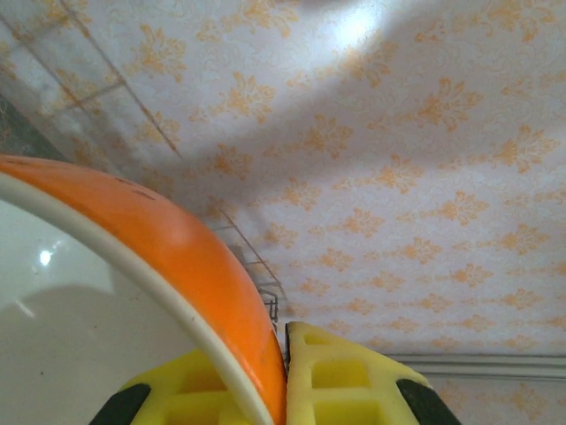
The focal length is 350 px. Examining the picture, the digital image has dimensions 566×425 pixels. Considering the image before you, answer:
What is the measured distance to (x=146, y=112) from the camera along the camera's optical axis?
15.64 inches

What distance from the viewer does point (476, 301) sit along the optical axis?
0.547 m

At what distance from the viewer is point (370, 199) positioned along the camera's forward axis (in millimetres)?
432

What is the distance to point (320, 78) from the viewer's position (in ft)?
1.086

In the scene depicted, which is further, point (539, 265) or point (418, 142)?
point (539, 265)

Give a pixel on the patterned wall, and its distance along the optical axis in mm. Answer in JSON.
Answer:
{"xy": [424, 177], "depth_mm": 393}

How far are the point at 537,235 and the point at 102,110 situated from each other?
547mm

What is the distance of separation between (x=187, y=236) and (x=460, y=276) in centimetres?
53.1

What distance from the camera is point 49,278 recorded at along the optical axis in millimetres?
110

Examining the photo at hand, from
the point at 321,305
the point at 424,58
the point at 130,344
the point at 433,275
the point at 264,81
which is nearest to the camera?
the point at 130,344

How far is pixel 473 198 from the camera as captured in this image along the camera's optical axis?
1.316ft

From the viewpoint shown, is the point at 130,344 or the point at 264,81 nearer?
the point at 130,344

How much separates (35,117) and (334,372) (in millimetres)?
499

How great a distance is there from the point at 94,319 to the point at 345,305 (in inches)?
22.09

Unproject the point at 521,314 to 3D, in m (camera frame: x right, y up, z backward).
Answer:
(0.387, -0.162, -0.550)

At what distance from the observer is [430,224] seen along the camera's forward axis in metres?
0.444

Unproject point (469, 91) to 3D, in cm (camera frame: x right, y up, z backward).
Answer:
(17.4, 11.1, -31.4)

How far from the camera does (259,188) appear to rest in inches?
17.84
